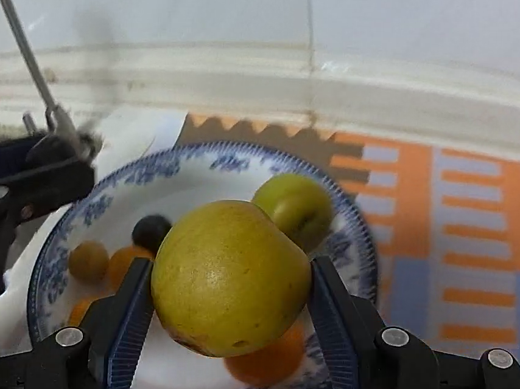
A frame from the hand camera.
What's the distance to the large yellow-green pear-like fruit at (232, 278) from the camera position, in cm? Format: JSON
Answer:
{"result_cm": 9.9}
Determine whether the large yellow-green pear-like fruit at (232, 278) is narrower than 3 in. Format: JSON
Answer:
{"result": true}
